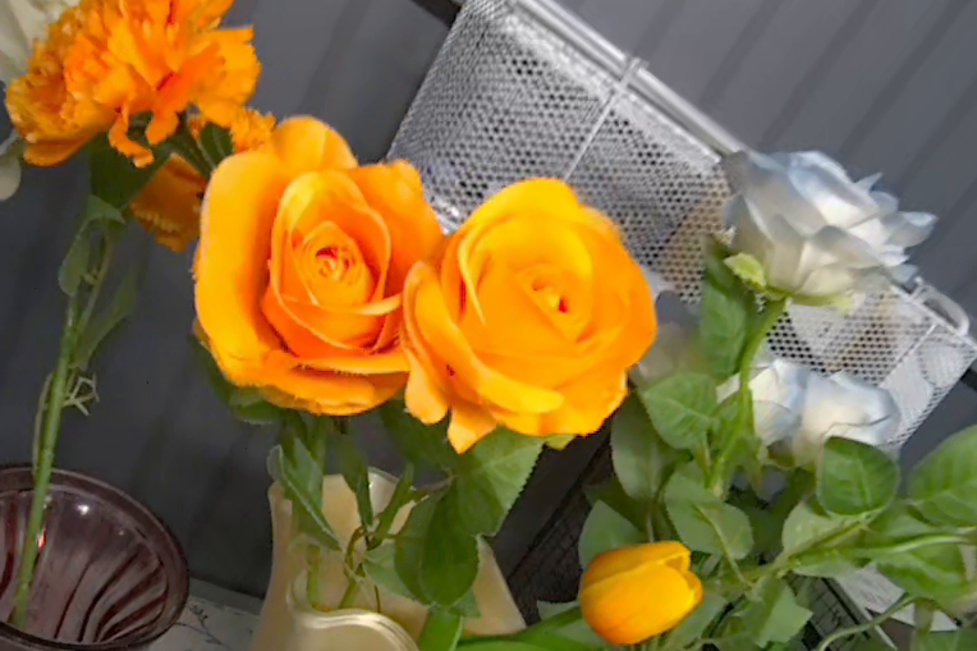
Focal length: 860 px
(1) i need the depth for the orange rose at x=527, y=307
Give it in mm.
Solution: 228 mm.
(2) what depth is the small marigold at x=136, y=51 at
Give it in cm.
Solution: 22 cm.
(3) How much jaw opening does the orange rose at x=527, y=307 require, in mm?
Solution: 68 mm.
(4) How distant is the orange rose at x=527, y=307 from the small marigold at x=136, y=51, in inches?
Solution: 5 in.
